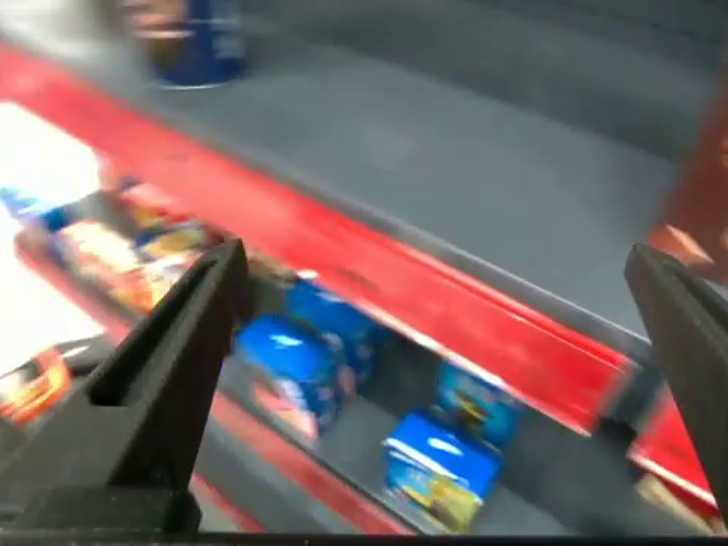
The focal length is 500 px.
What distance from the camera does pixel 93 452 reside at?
70 mm

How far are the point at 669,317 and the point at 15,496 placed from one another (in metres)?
0.113

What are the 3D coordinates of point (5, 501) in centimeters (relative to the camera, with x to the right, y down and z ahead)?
(-4.4, 2.8, 6.4)

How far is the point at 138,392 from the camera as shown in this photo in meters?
0.085

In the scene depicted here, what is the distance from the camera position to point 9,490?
0.066 metres

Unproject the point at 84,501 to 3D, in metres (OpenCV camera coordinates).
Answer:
(-0.034, 0.028, 0.064)

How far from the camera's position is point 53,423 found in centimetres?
7.5

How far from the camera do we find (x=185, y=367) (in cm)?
9.1

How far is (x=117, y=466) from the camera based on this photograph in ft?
0.226

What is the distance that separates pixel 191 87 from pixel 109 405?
23.6cm

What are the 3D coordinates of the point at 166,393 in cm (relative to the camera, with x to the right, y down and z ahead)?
(-3.2, 1.9, 8.3)

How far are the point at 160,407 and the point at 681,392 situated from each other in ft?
0.315

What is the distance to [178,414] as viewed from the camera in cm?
8.7

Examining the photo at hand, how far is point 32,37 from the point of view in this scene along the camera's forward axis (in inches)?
12.03

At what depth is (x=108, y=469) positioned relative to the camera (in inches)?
2.68
